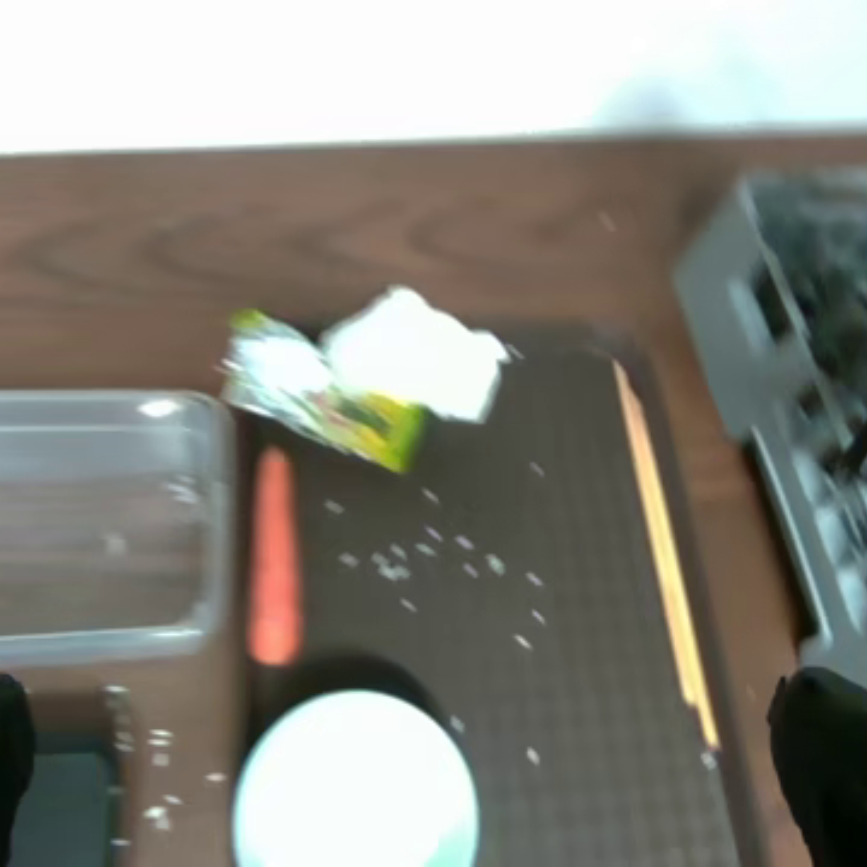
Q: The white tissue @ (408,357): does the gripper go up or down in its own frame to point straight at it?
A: down
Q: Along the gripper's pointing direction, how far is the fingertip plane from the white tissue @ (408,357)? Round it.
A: 17 in
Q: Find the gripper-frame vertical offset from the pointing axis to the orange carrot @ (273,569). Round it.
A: 8 in down
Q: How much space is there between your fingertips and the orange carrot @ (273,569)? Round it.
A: 15 in
